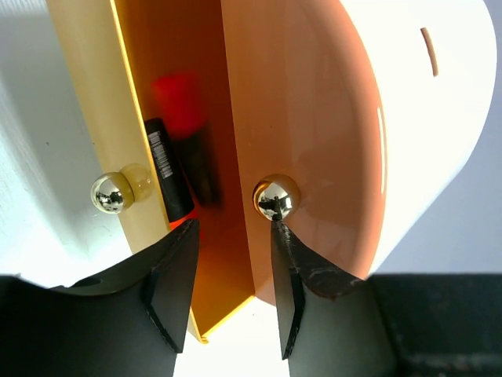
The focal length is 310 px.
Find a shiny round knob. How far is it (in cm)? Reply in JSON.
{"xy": [276, 194], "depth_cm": 14.3}
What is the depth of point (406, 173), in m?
0.135
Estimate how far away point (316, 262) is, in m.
0.091
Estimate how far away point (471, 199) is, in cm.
44.1
